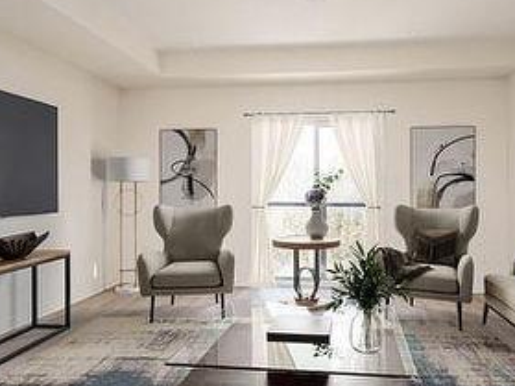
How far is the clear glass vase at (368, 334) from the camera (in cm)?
295.7
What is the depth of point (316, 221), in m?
5.062
